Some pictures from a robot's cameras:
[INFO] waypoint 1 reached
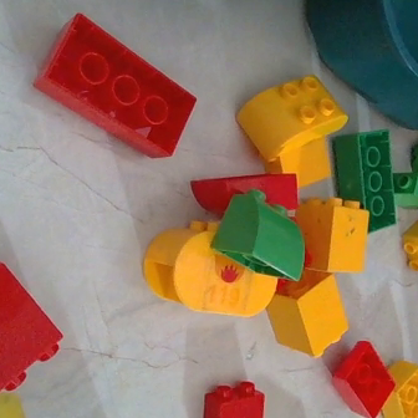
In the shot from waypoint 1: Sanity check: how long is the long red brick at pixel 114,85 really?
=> 6.5cm
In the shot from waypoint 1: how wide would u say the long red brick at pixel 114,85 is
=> 3.5cm
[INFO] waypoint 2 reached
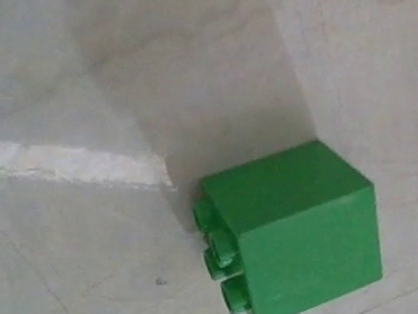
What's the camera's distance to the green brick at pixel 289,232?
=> 15.1cm
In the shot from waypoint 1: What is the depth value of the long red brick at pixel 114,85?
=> 20.8cm
